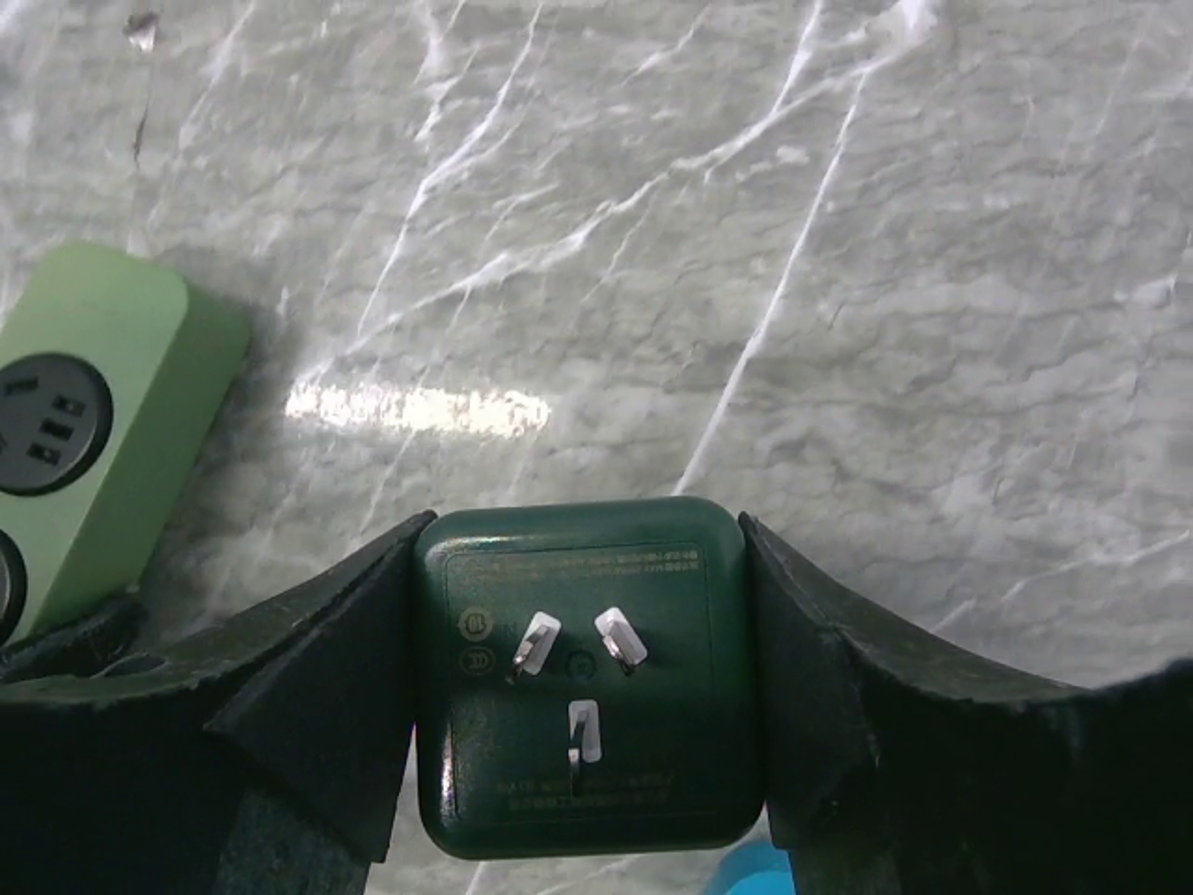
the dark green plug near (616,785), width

roughly 5.5 centimeters

